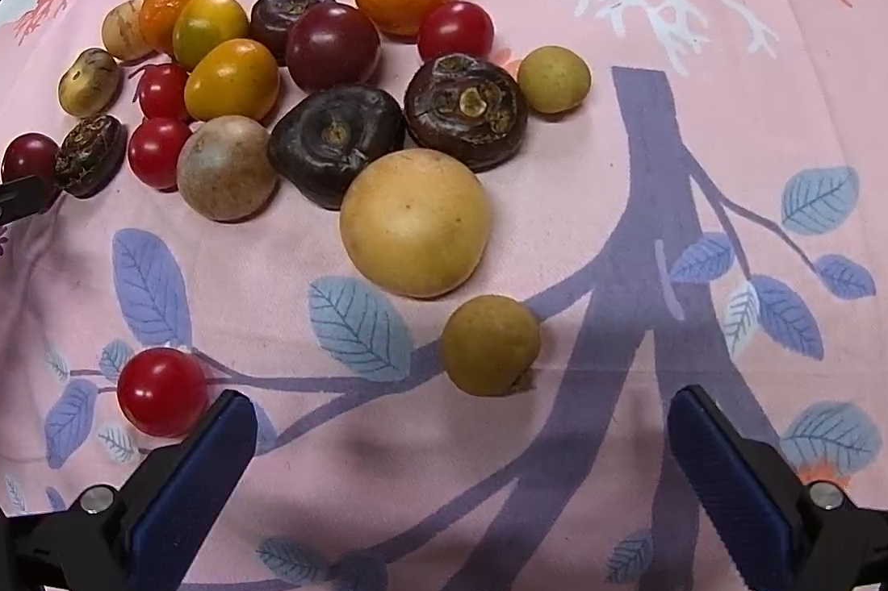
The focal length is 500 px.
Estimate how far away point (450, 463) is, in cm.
13.9
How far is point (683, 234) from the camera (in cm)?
15.9
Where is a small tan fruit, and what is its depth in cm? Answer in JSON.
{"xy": [87, 89], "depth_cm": 20.1}
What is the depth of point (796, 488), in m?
0.065
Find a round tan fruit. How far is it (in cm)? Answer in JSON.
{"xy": [414, 217], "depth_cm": 13.8}
